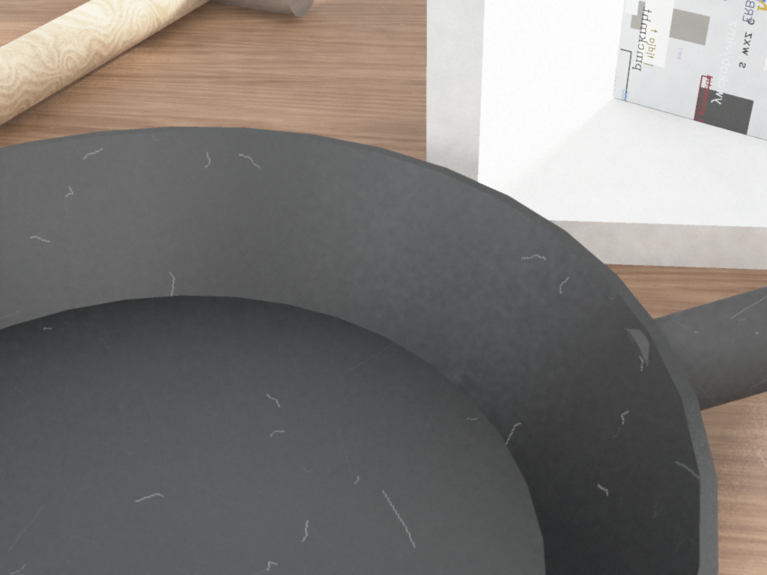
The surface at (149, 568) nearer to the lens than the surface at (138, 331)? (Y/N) Y
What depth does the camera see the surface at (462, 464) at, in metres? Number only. 0.240
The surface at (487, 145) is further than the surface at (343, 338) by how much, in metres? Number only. 0.063
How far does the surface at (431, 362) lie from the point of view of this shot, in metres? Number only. 0.270
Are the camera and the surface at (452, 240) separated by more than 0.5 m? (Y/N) N
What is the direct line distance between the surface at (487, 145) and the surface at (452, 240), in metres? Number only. 0.086
